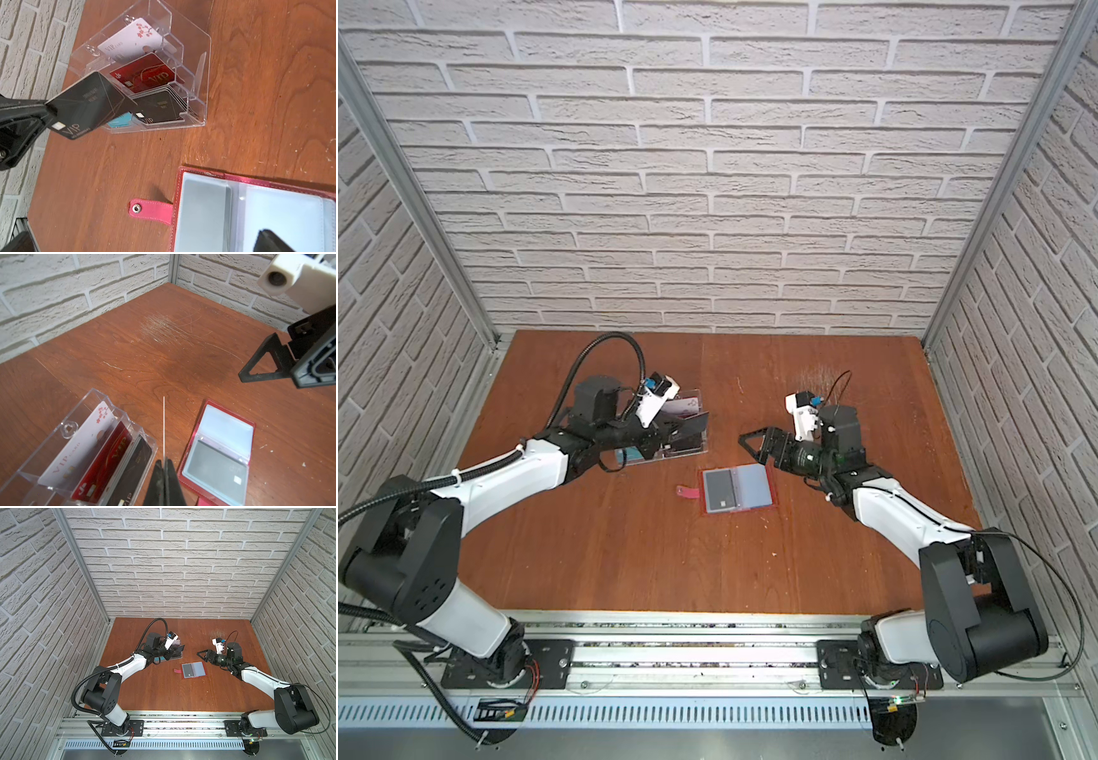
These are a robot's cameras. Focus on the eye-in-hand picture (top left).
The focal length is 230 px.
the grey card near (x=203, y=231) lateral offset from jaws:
right by 2.3 inches
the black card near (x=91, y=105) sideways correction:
left by 1.6 inches
